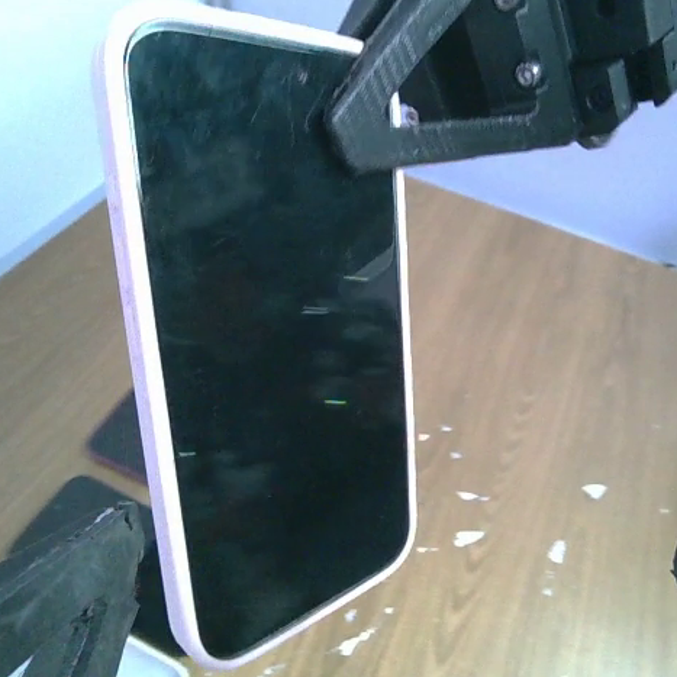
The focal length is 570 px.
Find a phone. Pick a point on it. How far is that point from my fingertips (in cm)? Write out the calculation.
Where the fingertips would meet: at (403, 540), depth ≈ 9.5 cm
Phone: at (261, 257), depth ≈ 13.1 cm
Ahead = object depth - fingertip depth = 13.1 - 9.5 = 3.6 cm
Right of the fingertips ≈ -3.2 cm
Down from the fingertips ≈ -5.2 cm
Total distance = sqrt(ahead^2 + right^2 + down^2) = sqrt(3.6^2 + (-3.2)^2 + (-5.2)^2) = 7.1 cm
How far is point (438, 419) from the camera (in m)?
0.500
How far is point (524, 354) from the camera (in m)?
0.562
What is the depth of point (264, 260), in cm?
13.1
